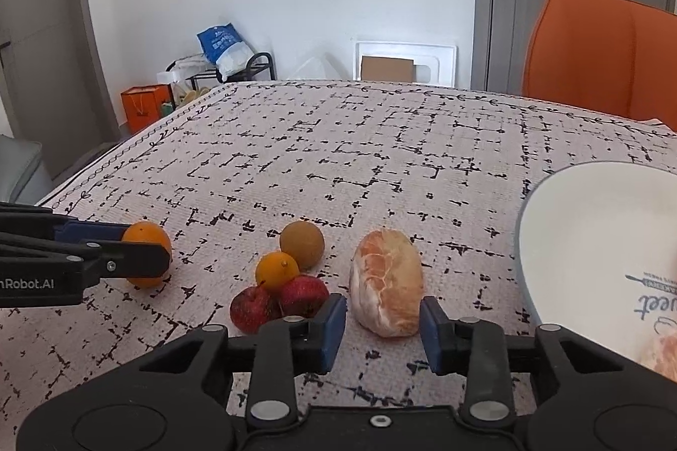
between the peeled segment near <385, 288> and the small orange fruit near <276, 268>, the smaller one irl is the small orange fruit.
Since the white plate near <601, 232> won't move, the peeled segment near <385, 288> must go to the right in the image to meet it.
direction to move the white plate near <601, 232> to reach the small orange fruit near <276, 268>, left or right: left
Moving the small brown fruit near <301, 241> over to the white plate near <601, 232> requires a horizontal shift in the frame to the right.
